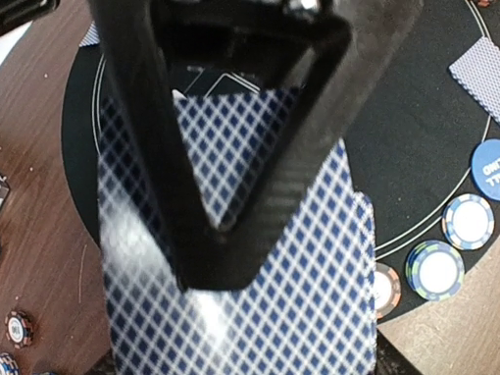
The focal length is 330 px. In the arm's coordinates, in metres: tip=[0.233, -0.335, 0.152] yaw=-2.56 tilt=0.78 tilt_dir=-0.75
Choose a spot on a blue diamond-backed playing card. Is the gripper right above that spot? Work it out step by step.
Blue diamond-backed playing card: at (494, 80)
Spot straight below the gripper: (253, 338)
Offset right in the picture ≈ 0.181 m
Offset up in the picture ≈ 0.163 m
Picture right, in the arm's axes = (cos(yaw), sin(yaw)) = (cos(-2.56), sin(-2.56)) = (-0.836, -0.549)
Picture up, in the arm's axes = (-sin(yaw), cos(yaw)) = (0.549, -0.836)
Move = offset right × picture right + offset up × picture up = 0.181 × (-0.836, -0.549) + 0.163 × (0.549, -0.836) = (-0.062, -0.236) m
Target = tip + move = (0.233, -0.335) + (-0.062, -0.236) = (0.171, -0.571) m
Length of the move = √((-0.062)² + (-0.236)²) = 0.244 m
Lined up (within 0.02 m)? 0.244 ≥ 0.02, so no
